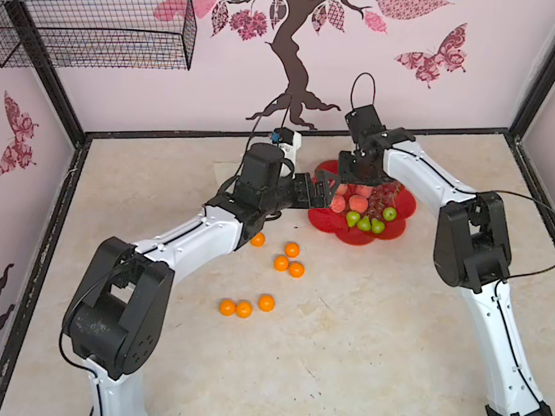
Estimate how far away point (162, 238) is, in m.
0.568
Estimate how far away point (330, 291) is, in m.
0.951
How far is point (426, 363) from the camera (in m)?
0.869
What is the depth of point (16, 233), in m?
0.971
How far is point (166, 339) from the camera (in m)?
0.896
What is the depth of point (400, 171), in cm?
77.9
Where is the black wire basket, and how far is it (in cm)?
(25, 30), 98.3 cm
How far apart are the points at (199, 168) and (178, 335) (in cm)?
41.9
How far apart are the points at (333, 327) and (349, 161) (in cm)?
34.3
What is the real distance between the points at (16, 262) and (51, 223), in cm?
15.4
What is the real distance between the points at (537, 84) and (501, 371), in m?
0.769
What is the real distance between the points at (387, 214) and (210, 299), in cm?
42.7
